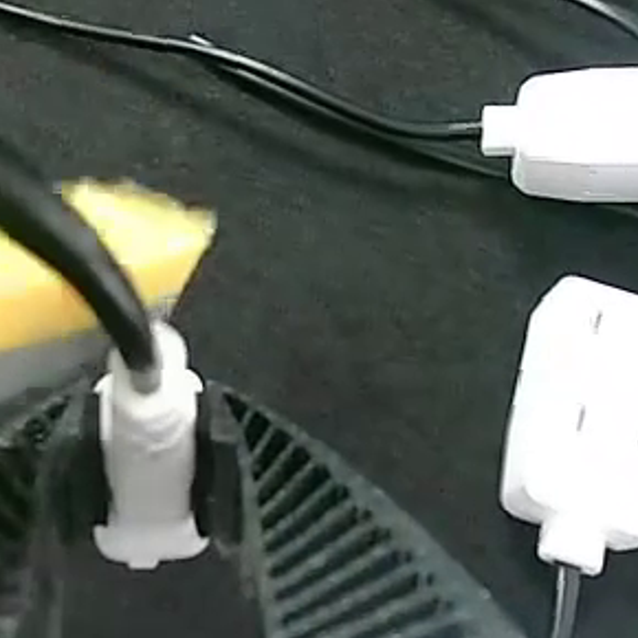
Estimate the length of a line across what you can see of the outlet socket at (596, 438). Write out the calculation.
Real size ≈ 5.6 cm
Opposite edges: (570, 566), (627, 293)
Apparent size = √((627 − 570)² + (566 − 293)²) = 279 px
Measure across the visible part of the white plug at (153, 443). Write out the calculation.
Real size ≈ 1.1 cm
Opposite edges: (101, 445), (194, 443)
Apparent size = √((194 − 101)² + (445 − 443)²) = 93 px
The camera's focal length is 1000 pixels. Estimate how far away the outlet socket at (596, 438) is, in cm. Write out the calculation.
Distance = focal length × real size / apparent size = 1000 × 5.6 / 279 = 20.1 cm
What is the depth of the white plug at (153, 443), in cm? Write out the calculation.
Distance = focal length × real size / apparent size = 1000 × 1.1 / 93 = 11.8 cm
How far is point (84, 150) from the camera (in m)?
0.240
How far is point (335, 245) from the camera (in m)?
0.229
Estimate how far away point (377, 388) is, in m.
0.214
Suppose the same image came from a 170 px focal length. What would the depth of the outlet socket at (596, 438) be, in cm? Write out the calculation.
Distance = focal length × real size / apparent size = 170 × 5.6 / 279 = 3.4 cm
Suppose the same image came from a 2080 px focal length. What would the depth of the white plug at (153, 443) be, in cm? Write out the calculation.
Distance = focal length × real size / apparent size = 2080 × 1.1 / 93 = 24.6 cm
